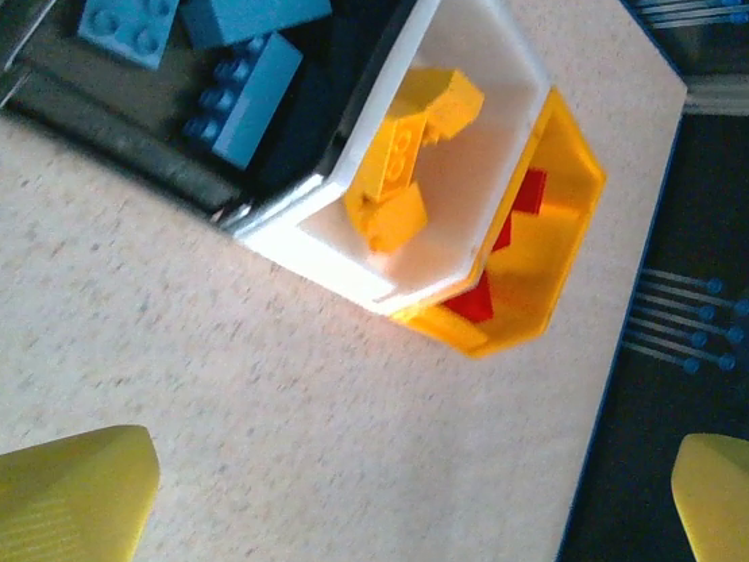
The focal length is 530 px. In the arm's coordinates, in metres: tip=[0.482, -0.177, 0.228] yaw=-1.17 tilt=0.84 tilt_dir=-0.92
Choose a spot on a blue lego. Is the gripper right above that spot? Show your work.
Blue lego: at (128, 15)
Where the gripper would land: (65, 248)
Gap right in the picture ≈ 0.031 m
Gap up in the picture ≈ 0.097 m
Picture right, in the arm's axes = (cos(yaw), sin(yaw)) = (cos(-1.17), sin(-1.17)) = (0.390, -0.921)
Picture up, in the arm's axes = (-sin(yaw), cos(yaw)) = (0.921, 0.390)
Move = gap right × picture right + gap up × picture up = 0.031 × (0.390, -0.921) + 0.097 × (0.921, 0.390) = (0.101, 0.009) m
Target = tip + move = (0.482, -0.177) + (0.101, 0.009) = (0.583, -0.168) m
Distance to move = √(0.101² + 0.009²) = 0.101 m
Lined up (within 0.02 m)? 0.101 ≥ 0.02, so no
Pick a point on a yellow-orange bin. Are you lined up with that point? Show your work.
Yellow-orange bin: at (528, 272)
Where the gripper would land: (65, 248)
Gap right in the picture ≈ 0.304 m
Gap up in the picture ≈ -0.068 m
Picture right, in the arm's axes = (cos(yaw), sin(yaw)) = (cos(-1.17), sin(-1.17)) = (0.390, -0.921)
Picture up, in the arm's axes = (-sin(yaw), cos(yaw)) = (0.921, 0.390)
Move = gap right × picture right + gap up × picture up = 0.304 × (0.390, -0.921) + (-0.068) × (0.921, 0.390) = (0.056, -0.307) m
Target = tip + move = (0.482, -0.177) + (0.056, -0.307) = (0.538, -0.484) m
Distance to move = √(0.056² + (-0.307)²) = 0.312 m
Lined up (within 0.02 m)? 0.312 ≥ 0.02, so no
